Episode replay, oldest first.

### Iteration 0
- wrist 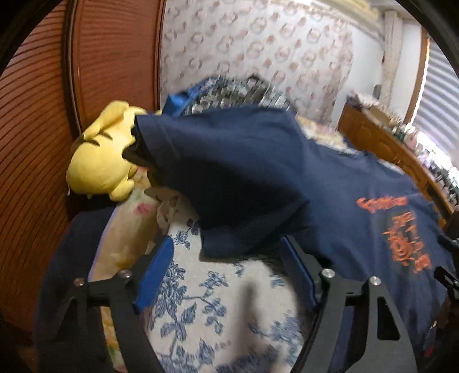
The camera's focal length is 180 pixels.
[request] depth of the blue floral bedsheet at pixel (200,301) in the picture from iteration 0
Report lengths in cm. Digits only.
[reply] 11.9

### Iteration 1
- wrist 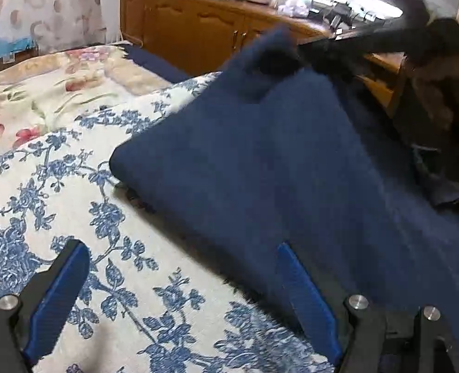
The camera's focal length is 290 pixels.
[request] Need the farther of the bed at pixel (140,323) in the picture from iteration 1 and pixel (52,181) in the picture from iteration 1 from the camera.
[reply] pixel (52,181) in the picture from iteration 1
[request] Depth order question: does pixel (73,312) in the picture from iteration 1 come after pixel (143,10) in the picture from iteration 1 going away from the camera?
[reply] no
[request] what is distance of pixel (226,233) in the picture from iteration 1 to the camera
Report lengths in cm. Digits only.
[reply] 17.4
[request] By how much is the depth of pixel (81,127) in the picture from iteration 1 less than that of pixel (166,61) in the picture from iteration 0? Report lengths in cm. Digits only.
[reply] 126.8
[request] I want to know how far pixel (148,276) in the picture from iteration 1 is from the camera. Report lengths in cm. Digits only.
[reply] 16.6
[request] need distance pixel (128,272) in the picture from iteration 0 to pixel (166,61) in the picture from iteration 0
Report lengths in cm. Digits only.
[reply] 219.8
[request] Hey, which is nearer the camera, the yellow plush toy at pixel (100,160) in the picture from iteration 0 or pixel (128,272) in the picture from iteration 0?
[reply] pixel (128,272) in the picture from iteration 0
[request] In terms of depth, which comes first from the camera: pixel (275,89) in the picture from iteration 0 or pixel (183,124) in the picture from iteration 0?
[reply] pixel (183,124) in the picture from iteration 0
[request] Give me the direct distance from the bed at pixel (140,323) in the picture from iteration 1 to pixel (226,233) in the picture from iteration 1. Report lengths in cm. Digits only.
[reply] 7.4
